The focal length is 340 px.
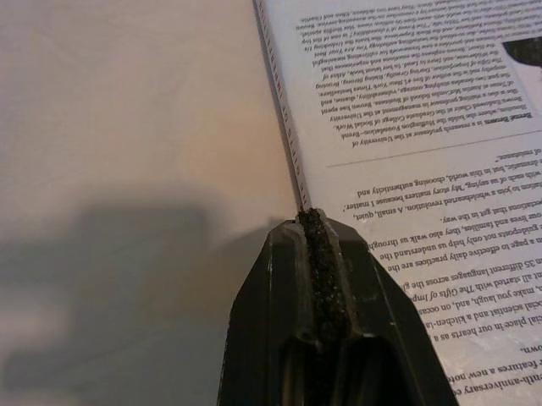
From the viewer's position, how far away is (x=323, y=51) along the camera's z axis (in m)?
0.139

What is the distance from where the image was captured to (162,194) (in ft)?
0.385

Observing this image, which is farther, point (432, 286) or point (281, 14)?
point (281, 14)

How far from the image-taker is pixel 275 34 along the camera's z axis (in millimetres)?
141

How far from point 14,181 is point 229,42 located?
9.6 cm

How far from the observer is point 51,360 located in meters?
0.097

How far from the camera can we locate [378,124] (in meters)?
0.127

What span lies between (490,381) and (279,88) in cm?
12.1

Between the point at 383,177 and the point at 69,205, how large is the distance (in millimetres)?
108

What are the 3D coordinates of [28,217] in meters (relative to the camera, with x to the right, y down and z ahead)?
(-0.080, 0.006, 0.111)

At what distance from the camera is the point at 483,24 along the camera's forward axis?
0.475ft

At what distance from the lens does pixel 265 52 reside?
0.141 meters

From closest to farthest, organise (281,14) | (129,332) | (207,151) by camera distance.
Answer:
1. (129,332)
2. (207,151)
3. (281,14)

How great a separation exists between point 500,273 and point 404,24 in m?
0.107

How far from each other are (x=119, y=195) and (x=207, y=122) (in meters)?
0.042

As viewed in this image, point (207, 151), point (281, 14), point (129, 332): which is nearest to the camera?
point (129, 332)

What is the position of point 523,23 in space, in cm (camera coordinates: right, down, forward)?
(11.0, -7.7, 14.6)

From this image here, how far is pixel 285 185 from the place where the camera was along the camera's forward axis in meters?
0.121

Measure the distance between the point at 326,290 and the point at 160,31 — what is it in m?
0.129

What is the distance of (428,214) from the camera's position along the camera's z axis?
0.116 m

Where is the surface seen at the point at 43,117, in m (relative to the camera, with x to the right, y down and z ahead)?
(-0.083, -0.030, 0.123)

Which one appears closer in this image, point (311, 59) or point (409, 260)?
point (409, 260)

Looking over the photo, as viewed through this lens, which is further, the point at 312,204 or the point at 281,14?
the point at 281,14
